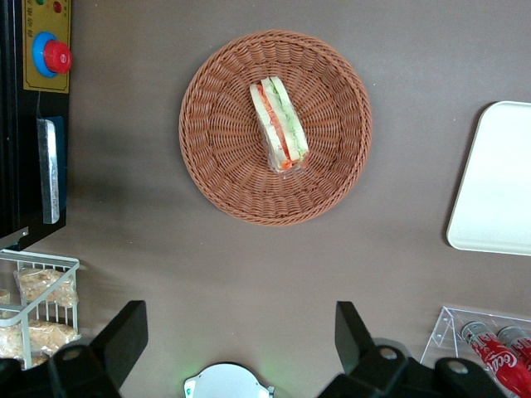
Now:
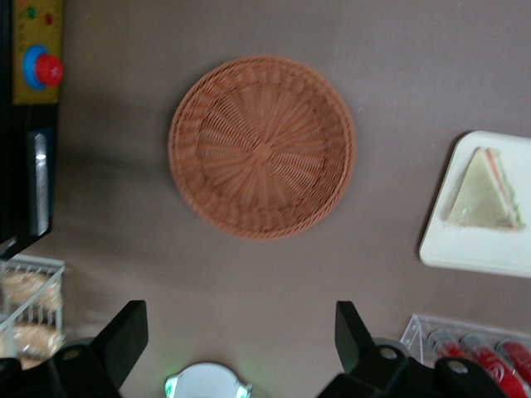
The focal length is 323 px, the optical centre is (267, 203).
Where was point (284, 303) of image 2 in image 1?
[304, 297]
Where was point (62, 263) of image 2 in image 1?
[76, 260]
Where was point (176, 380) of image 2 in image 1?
[194, 382]
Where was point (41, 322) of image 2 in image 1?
[57, 322]
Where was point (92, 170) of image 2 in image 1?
[104, 162]
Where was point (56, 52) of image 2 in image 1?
[65, 42]
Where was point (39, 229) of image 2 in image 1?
[51, 218]
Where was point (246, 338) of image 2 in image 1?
[266, 336]
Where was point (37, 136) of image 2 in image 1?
[47, 121]
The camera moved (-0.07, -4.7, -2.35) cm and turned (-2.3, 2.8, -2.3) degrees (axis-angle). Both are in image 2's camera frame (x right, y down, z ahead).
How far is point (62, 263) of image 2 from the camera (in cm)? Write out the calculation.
In image 1: (76, 260)
Lens distortion: small
Corrected for the turn = (76, 260) rotated by (2.3, -2.8, 2.3) degrees = (53, 240)
Parallax in y = 240 - 263 = -23 px
Pixels from centre = 240 - 203 = 37 px
Depth = (focal length * move down - pixels from centre * move ahead) / parallax = (323 * (-4.7) - 37 * (-2.35)) / (-23) = (-1518.1 - (-86.95)) / (-23) = -1431.15 / (-23) = 62.2 cm
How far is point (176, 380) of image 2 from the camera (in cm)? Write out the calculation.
In image 1: (194, 382)
Lens distortion: small
Corrected for the turn = (194, 382) rotated by (2.3, -2.8, 2.3) degrees = (172, 364)
Parallax in y = 364 - 380 = -16 px
Pixels from centre = 364 - 203 = 161 px
Depth = (focal length * move down - pixels from centre * move ahead) / parallax = (323 * (-4.7) - 161 * (-2.35)) / (-16) = (-1518.1 - (-378.35)) / (-16) = -1139.75 / (-16) = 71.2 cm
